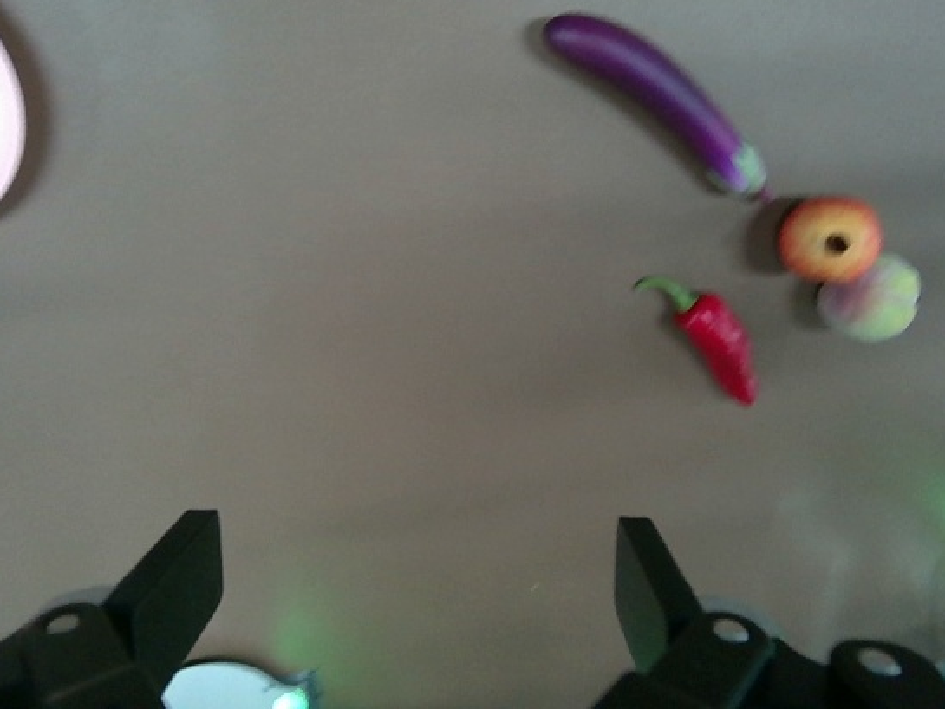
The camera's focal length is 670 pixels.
Where is the eggplant at [654, 94] left-right relative to the gripper fingers, and how far (cm)?
=> Right by 15.4 centimetres.
Along the approach vector, what's the offset from the TCP to the eggplant at [654, 94] (cm)?
=> 35.5 centimetres.
